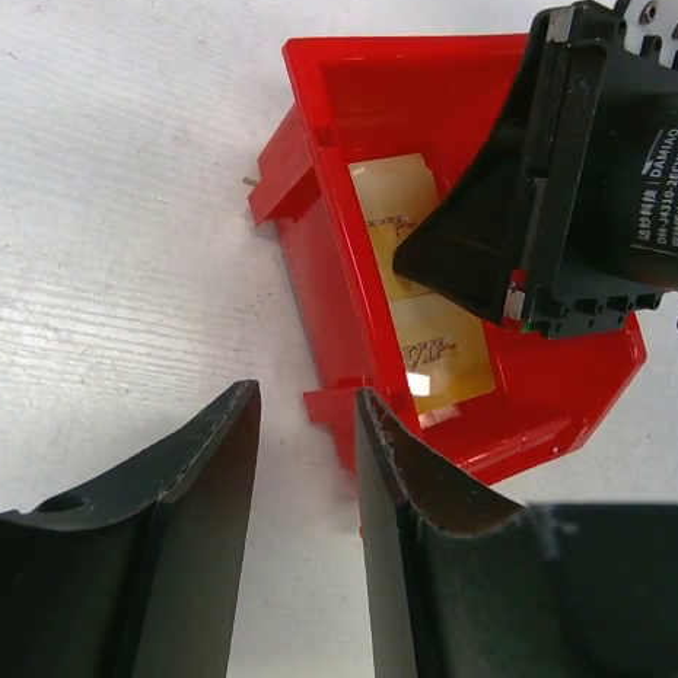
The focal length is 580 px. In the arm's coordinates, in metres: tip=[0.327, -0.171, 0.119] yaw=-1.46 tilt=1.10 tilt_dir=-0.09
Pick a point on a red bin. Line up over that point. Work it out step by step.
Red bin: at (373, 95)
Where the gripper would land: (224, 413)
Offset right in the image ≈ 0.041 m
Offset up in the image ≈ 0.122 m
Image right, in the arm's axes = (cos(yaw), sin(yaw)) = (cos(-1.46), sin(-1.46)) = (0.111, -0.994)
Image up, in the arm's axes = (-sin(yaw), cos(yaw)) = (0.994, 0.111)
Move = offset right × image right + offset up × image up = 0.041 × (0.111, -0.994) + 0.122 × (0.994, 0.111) = (0.126, -0.027) m
Goal = tip + move = (0.327, -0.171) + (0.126, -0.027) = (0.453, -0.198) m
Length of the move = √(0.126² + (-0.027)²) = 0.129 m
Lined up before the move (within 0.02 m)? 0.129 ≥ 0.02, so no
